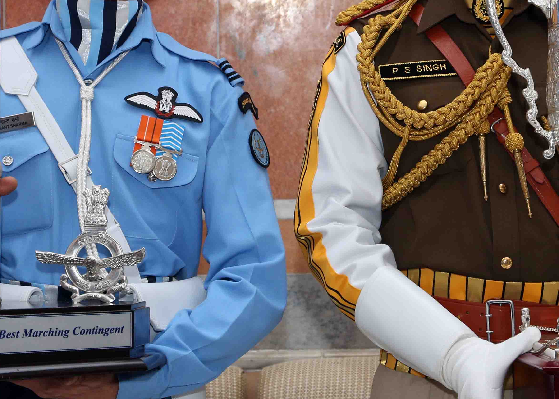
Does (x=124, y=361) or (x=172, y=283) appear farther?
(x=172, y=283)

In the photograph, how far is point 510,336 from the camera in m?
1.53

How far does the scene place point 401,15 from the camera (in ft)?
5.57

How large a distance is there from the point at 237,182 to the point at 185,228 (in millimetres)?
119

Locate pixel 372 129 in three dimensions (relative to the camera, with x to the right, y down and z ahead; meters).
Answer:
(0.15, -0.11, 1.65)

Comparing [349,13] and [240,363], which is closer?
[349,13]

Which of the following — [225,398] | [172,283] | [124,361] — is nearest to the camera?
[124,361]

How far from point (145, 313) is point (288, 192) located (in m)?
1.51

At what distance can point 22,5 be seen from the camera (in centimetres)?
296

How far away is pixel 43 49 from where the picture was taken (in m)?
1.87

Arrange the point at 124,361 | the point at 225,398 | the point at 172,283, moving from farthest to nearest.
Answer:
the point at 225,398
the point at 172,283
the point at 124,361

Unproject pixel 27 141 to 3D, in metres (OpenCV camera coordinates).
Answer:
(-0.41, -0.10, 1.76)

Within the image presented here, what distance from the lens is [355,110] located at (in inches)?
65.3

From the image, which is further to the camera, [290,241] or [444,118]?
[290,241]

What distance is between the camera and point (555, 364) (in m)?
1.21

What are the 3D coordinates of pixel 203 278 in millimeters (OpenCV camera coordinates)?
(-133, 140, 1897)

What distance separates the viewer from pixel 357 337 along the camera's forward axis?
301cm

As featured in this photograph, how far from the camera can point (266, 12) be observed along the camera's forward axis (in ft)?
9.77

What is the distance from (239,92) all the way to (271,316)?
426 mm

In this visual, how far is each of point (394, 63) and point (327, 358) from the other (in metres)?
1.36

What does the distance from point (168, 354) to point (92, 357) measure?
0.22 metres

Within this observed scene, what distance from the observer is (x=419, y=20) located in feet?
5.57

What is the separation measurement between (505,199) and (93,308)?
2.10 feet
